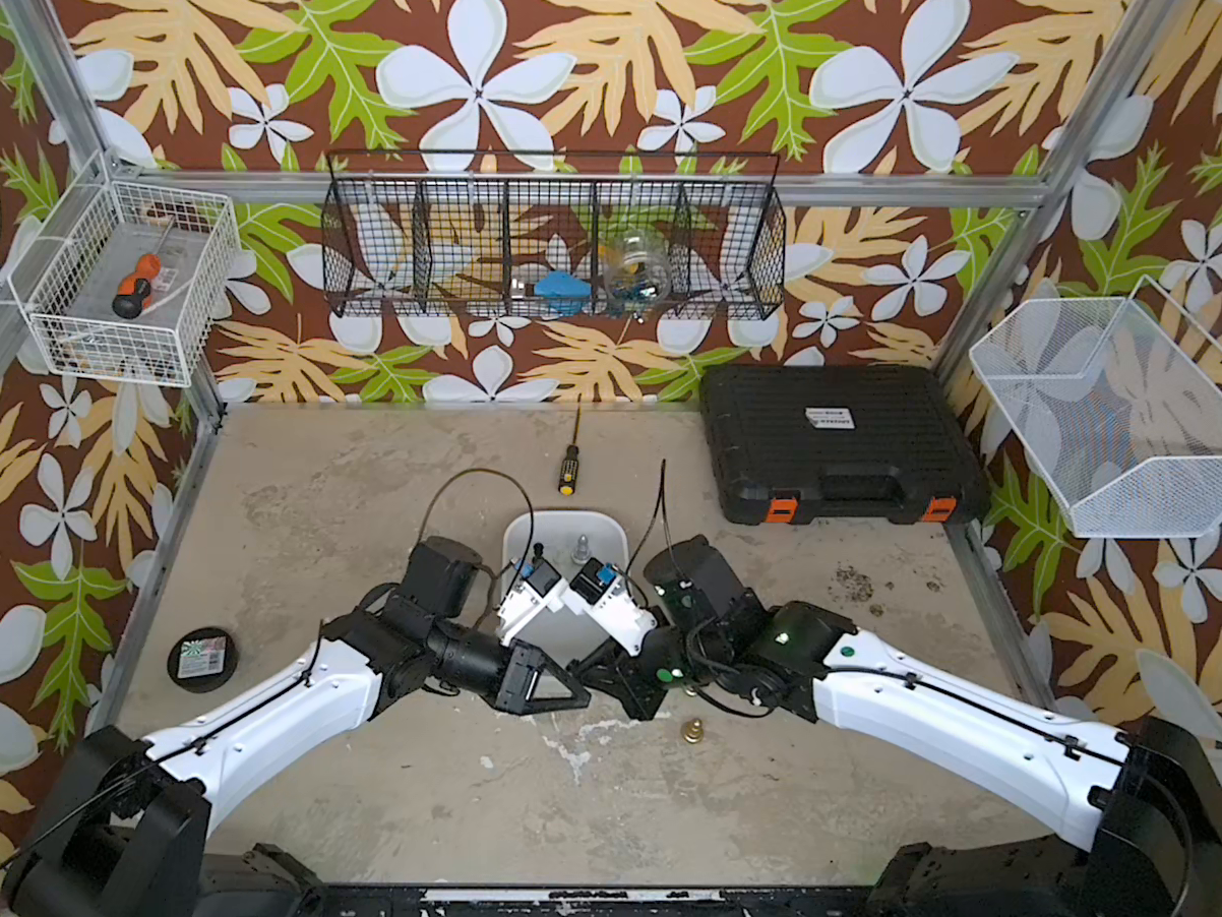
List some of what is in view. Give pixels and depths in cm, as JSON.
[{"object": "blue object in basket", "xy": [565, 292], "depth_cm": 96.3}, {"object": "white wire basket", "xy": [112, 215], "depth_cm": 92.6}, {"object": "round black tape measure", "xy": [202, 660], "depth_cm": 93.0}, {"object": "white mesh basket", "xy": [1141, 427], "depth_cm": 82.0}, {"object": "black tool case", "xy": [807, 444], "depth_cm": 111.1}, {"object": "red black screwdriver", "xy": [132, 294], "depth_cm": 80.6}]
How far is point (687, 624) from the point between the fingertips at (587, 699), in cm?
16.3
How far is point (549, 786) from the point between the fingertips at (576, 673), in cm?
17.0
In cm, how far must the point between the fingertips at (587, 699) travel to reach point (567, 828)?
19.0
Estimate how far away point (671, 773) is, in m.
0.867
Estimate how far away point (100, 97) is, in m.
0.879
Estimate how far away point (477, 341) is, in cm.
117.2
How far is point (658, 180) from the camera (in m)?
0.933
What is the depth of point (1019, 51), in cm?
84.0
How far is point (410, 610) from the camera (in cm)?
66.9
